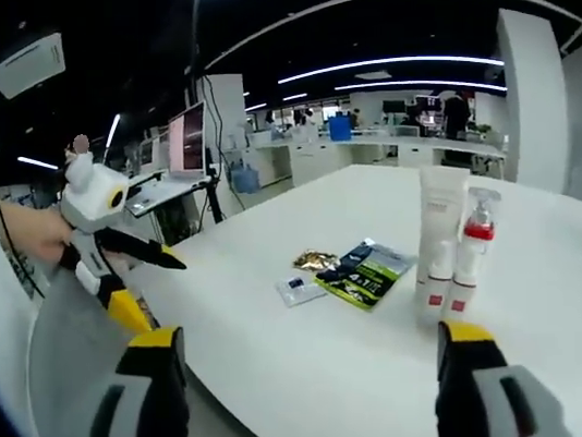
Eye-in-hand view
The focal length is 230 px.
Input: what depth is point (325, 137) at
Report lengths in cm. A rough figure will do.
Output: about 323 cm
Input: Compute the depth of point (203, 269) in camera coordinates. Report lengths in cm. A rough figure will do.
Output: about 44 cm
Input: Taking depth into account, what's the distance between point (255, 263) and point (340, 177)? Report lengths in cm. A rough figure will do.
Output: about 68 cm
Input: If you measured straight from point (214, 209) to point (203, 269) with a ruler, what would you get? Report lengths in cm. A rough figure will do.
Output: about 46 cm
